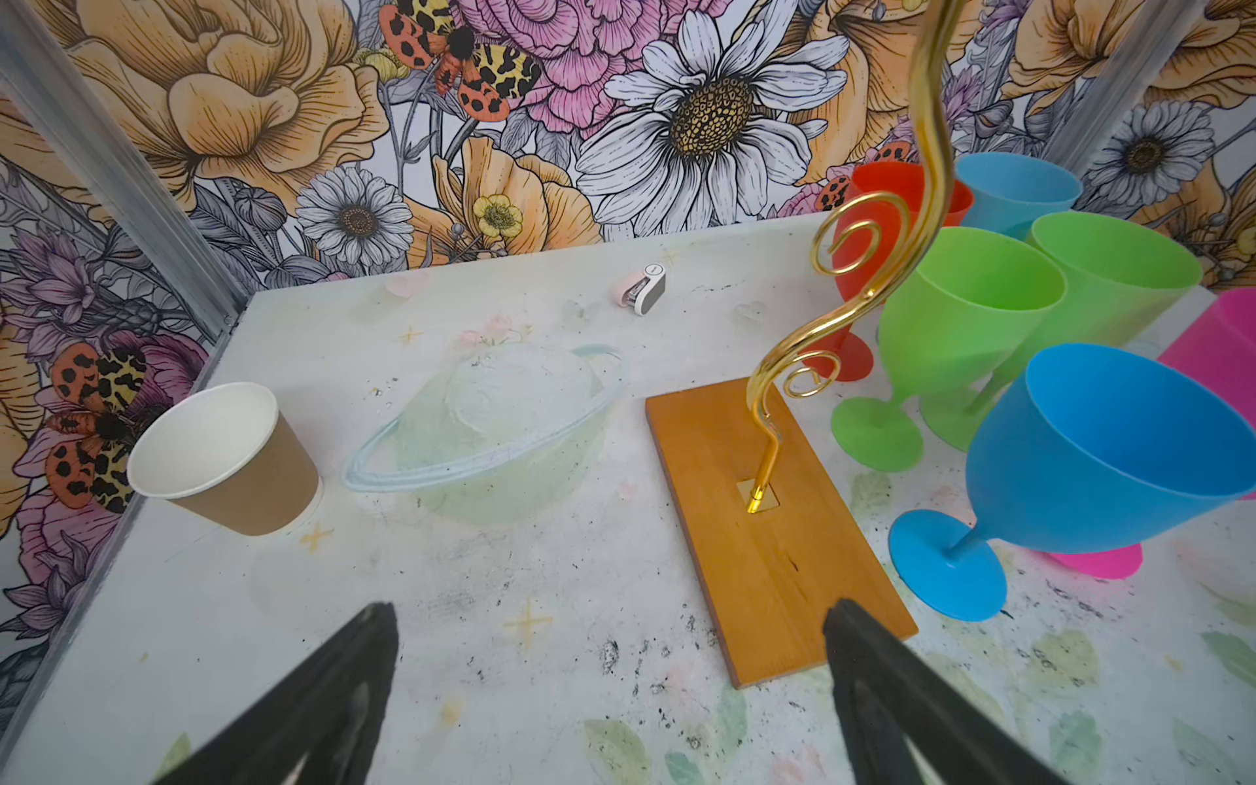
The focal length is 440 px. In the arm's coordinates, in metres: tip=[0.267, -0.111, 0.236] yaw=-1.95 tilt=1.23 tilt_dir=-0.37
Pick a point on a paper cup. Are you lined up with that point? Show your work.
Paper cup: at (233, 472)
Where the gripper would land if lowered vertically: (619, 760)
Gap right in the image ≈ -0.243 m
Gap up in the image ≈ 0.130 m
Image right, in the arm's axes = (cos(yaw), sin(yaw)) = (cos(-1.95), sin(-1.95)) = (-0.370, -0.929)
Image up, in the arm's axes = (-sin(yaw), cos(yaw)) = (0.929, -0.370)
Move = gap right × image right + gap up × image up = -0.243 × (-0.370, -0.929) + 0.130 × (0.929, -0.370) = (0.211, 0.178) m
New position = tip + move = (0.267, -0.111) + (0.211, 0.178) = (0.478, 0.067) m
Length of the move = √(0.211² + 0.178²) = 0.276 m
Lined up (within 0.02 m)? 0.276 ≥ 0.02, so no
